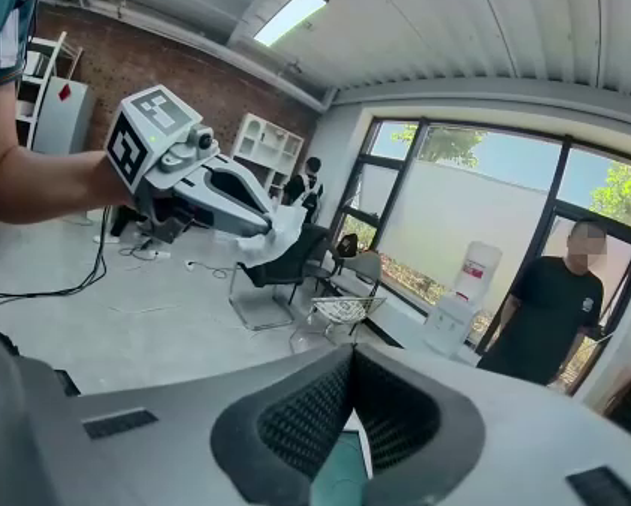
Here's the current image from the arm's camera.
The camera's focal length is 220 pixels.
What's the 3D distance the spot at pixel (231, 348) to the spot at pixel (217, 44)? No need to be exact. 389 cm
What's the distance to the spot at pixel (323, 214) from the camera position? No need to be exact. 376 cm
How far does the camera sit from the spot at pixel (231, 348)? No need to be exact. 173 cm
